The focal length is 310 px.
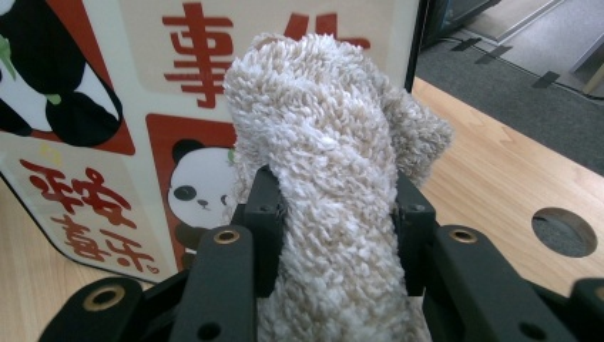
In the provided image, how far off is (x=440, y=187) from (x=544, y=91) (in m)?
1.343

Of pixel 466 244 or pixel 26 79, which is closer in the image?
pixel 466 244

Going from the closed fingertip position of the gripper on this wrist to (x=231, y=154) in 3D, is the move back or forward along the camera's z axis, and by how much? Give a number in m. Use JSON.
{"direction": "forward", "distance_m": 0.058}

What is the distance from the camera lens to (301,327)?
73 mm

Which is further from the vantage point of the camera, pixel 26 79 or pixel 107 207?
pixel 107 207

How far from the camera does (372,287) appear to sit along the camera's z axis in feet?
0.238

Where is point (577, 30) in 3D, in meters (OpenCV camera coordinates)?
(1.344, -0.680, 1.499)

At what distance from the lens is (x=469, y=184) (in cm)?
31.8

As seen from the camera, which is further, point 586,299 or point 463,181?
point 463,181

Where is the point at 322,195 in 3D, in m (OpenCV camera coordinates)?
(0.006, 0.007, 0.081)

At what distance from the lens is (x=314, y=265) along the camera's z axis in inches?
2.94

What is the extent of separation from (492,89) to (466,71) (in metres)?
0.145

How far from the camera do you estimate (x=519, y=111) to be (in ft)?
4.033

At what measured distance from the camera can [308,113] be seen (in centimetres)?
8.8

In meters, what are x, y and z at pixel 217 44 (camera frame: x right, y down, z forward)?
(-0.037, -0.055, 0.135)

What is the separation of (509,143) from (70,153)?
41.2 centimetres

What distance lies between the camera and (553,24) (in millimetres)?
1548

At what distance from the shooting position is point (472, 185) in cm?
31.6

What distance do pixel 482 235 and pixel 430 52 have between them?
1.668 meters

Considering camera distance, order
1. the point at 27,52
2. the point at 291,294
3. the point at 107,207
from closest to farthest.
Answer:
the point at 291,294
the point at 27,52
the point at 107,207

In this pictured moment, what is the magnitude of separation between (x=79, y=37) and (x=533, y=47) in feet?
6.086

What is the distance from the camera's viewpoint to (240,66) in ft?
0.311

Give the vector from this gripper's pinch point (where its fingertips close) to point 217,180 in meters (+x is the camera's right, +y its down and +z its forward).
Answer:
(-0.059, -0.001, 0.072)

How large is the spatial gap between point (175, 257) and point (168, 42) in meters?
0.172

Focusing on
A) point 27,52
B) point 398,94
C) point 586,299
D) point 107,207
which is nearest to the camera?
point 586,299

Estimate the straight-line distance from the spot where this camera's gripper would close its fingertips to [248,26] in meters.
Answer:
0.074

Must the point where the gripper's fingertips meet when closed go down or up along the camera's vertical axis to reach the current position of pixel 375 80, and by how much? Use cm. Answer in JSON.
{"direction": "up", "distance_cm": 3.5}
